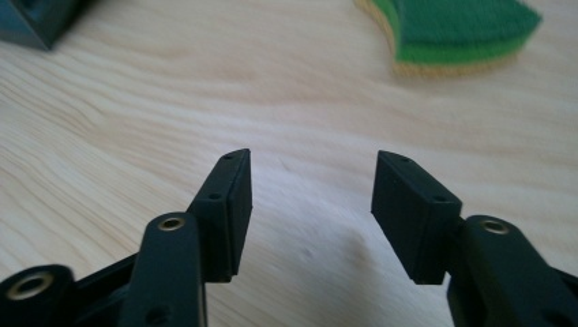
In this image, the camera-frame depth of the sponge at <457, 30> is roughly 15.2 cm.
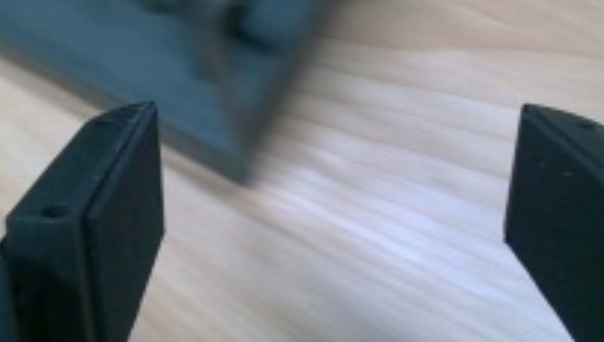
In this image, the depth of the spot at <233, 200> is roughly 16.2 cm.
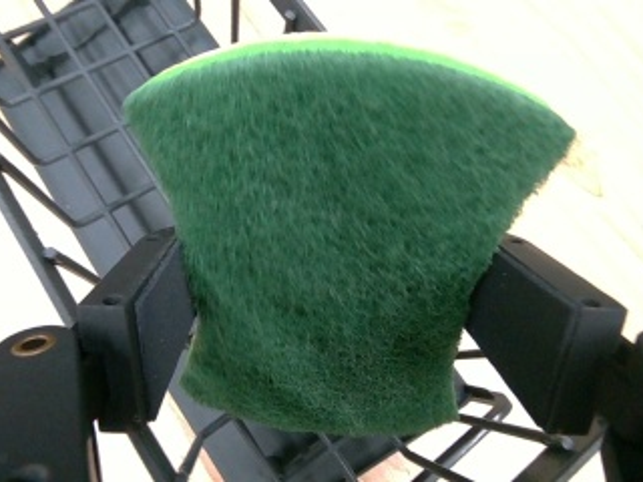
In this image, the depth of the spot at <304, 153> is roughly 7.5 cm.
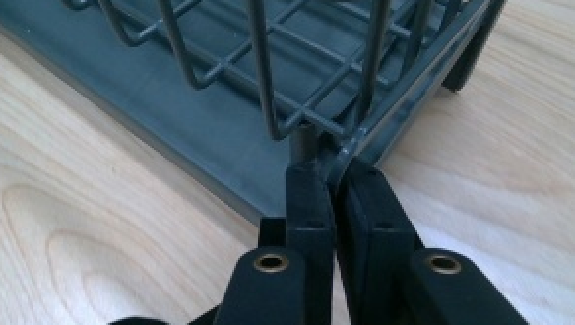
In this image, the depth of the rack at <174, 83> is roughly 16.5 cm.
